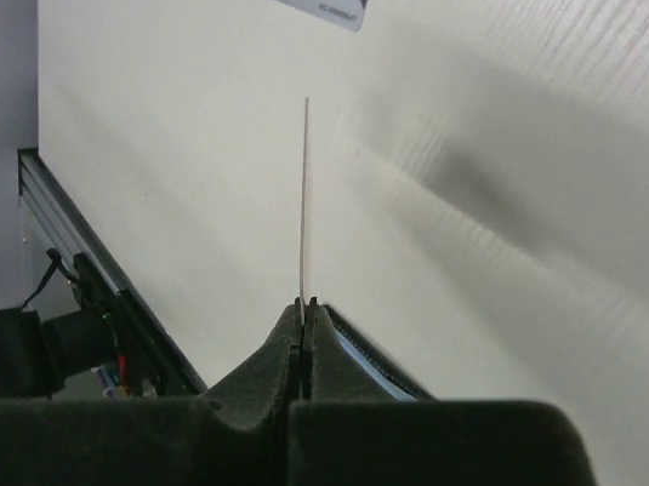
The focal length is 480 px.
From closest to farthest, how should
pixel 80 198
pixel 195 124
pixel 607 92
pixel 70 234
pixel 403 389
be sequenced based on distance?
pixel 607 92
pixel 403 389
pixel 195 124
pixel 80 198
pixel 70 234

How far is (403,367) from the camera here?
24.8 cm

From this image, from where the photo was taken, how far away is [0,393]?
0.409 metres

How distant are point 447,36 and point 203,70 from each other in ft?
0.582

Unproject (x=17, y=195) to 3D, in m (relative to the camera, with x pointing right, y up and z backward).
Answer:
(-0.428, 0.066, -0.661)

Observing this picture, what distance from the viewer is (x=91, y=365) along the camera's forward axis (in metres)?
0.484

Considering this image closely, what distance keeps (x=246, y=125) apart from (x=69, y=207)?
1.209 feet

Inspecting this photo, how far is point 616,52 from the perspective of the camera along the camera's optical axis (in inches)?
6.09

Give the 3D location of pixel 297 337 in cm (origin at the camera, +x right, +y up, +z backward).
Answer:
(-0.6, -2.2, -11.2)

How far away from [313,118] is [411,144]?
0.063m

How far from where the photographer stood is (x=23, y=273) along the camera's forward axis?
29.12 inches

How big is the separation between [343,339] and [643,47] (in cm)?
18.8

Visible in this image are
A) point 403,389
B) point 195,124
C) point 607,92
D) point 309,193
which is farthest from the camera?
point 195,124

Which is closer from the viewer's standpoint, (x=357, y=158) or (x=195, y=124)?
(x=357, y=158)

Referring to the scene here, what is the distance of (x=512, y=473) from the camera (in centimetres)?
3.1

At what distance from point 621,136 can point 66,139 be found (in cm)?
51.4

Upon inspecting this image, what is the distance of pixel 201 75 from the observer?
1.028ft

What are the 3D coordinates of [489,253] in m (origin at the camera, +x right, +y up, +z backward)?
(0.070, -0.005, -0.201)

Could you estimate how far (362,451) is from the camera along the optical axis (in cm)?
3.2

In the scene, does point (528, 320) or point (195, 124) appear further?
point (195, 124)

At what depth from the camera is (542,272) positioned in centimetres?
18.7

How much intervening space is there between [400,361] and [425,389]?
0.018 metres

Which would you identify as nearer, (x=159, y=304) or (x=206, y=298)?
(x=206, y=298)
